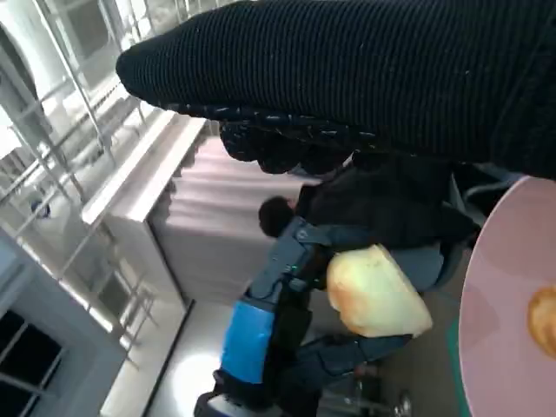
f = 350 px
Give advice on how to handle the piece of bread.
Hold it with a light, even grip so that it isn't squashed or torn.
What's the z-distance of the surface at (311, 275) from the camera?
20.3 cm
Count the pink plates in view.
One pink plate.
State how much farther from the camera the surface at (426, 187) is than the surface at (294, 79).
91.6 cm
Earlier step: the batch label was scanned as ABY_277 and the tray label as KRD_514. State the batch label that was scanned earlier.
The batch label was ABY_277.
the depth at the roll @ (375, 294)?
17.8 cm
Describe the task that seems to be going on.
A robot arm seems to be moving a piece of bread to or from a plate.
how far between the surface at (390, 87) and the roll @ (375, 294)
12.6 cm
